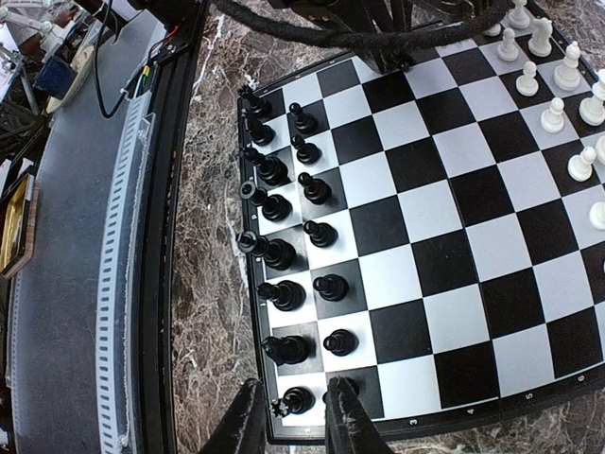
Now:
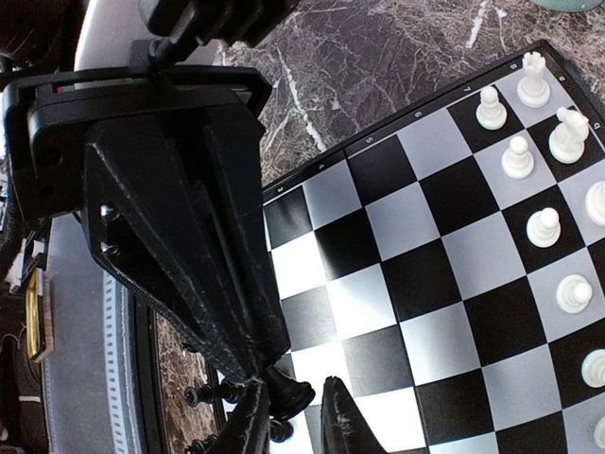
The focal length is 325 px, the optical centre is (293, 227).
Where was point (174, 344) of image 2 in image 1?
[198, 201]
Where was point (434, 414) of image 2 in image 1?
[466, 200]
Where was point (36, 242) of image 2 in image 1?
[25, 160]
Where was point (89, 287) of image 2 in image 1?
[93, 178]
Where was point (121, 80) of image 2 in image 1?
out of view
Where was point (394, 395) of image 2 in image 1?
[432, 187]
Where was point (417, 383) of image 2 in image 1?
[449, 176]
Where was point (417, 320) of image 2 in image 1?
[445, 133]
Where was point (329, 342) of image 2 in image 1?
[374, 154]
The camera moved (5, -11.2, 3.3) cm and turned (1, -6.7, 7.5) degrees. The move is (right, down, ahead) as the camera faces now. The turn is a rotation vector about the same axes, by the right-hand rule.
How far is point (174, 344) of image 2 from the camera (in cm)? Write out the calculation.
In image 1: (198, 201)
Lens distortion: too large to triangulate
Depth by eye: about 26.1 cm
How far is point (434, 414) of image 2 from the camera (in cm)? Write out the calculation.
In image 1: (466, 200)
Lens distortion: too large to triangulate
Depth by eye: about 12.2 cm
